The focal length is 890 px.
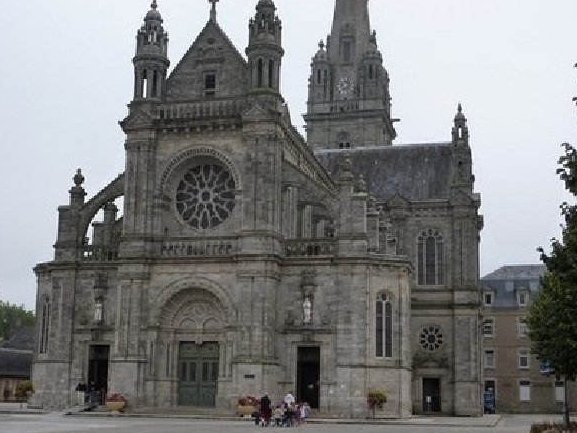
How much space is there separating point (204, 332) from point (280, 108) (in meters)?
13.3

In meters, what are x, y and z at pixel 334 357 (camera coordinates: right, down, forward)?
(2.45, 7.52, 47.57)

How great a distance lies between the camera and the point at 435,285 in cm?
6355

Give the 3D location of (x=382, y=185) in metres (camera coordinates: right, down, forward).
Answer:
(7.25, -2.39, 68.80)

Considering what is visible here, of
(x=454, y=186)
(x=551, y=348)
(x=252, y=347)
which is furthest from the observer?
(x=454, y=186)

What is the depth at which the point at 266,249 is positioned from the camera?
47.9 m

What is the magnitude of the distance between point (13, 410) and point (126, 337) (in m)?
7.93

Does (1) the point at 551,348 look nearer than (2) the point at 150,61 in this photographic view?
Yes

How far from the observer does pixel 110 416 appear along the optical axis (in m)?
45.5

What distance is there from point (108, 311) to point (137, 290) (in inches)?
118

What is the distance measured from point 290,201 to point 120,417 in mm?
16590

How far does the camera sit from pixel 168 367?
49.4 metres

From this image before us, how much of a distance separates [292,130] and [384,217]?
11170 millimetres

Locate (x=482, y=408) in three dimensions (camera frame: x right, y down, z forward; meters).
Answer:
(13.80, 13.66, 63.42)

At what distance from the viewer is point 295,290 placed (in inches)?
1921

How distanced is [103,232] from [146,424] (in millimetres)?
21271

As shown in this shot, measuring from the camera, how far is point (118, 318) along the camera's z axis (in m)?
49.4

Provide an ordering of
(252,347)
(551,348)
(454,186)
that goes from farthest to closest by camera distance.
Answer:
(454,186), (252,347), (551,348)

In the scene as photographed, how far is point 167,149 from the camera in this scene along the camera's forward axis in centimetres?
5187

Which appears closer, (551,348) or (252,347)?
(551,348)

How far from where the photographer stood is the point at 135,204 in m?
51.0

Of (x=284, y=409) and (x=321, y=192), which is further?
(x=321, y=192)

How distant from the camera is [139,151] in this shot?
5191 centimetres
